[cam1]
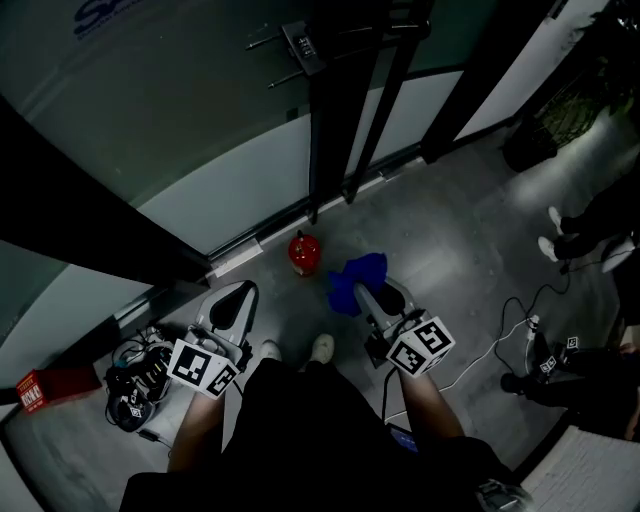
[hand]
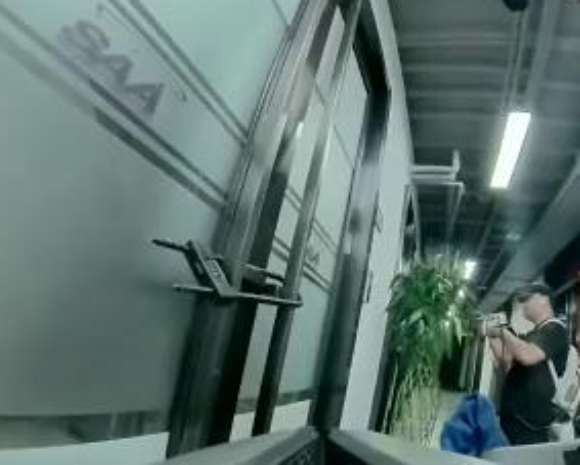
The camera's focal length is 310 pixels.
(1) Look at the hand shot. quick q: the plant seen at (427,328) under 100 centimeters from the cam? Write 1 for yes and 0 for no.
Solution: 0
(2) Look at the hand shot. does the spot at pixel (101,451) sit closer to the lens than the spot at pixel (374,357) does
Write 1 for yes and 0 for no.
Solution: 1
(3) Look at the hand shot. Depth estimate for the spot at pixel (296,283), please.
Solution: 77.4 centimeters.
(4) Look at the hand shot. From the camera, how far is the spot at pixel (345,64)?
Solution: 105.5 centimeters.
